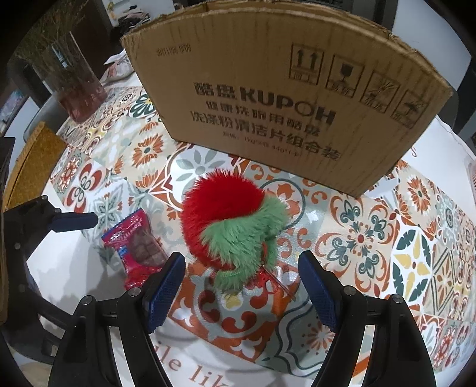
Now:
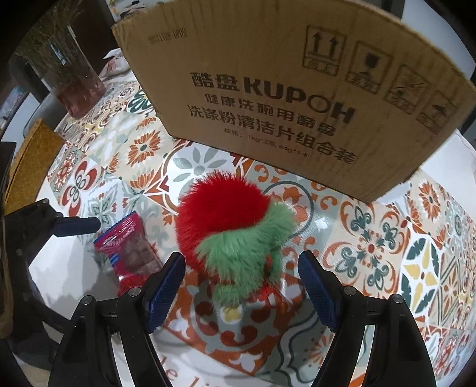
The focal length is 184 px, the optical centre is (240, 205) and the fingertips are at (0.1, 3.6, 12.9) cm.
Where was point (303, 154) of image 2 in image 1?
[294, 154]
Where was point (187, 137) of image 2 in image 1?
[189, 140]
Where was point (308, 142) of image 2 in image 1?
[297, 142]
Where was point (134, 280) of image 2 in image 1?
[141, 271]
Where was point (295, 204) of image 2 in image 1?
[288, 199]
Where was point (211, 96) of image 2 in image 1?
[211, 103]
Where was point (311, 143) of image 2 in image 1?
[300, 143]
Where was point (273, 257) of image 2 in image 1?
[269, 245]
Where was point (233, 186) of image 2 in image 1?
[232, 181]
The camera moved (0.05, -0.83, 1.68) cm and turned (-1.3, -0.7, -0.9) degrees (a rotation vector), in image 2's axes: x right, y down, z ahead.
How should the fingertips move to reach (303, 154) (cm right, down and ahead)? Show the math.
Same point in image 1: (294, 154)
Lens distortion: small
Corrected for the turn = (294, 154) rotated by (1.3, 0.7, 0.9) degrees = (298, 150)
Parallax in x = 298 - 303 = -5 px, too small to triangulate
Depth by eye ≈ 13.3 cm
Right of the camera ≈ 4.9 cm
Down from the camera ≈ -3.9 cm
Offset = (right, down, depth) - fingertips = (4.9, -3.9, 13.3) - (0.1, 3.6, 12.9) = (4.8, -7.5, 0.4) cm
Between the fingers? no
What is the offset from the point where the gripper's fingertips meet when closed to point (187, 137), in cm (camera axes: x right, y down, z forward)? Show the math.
Same point in image 1: (189, 140)
Lens distortion: small
Corrected for the turn = (189, 140) rotated by (1.3, 0.7, 0.9) degrees = (192, 135)
Parallax in x = 192 - 187 = 5 px, too small to triangulate
Depth by eye ≈ 18.5 cm
Right of the camera ≈ -5.8 cm
Down from the camera ≈ -7.4 cm
Offset = (right, down, depth) - fingertips = (-5.8, -7.4, 18.5) - (0.1, 3.6, 12.9) = (-5.9, -11.0, 5.6) cm
Between the fingers? no
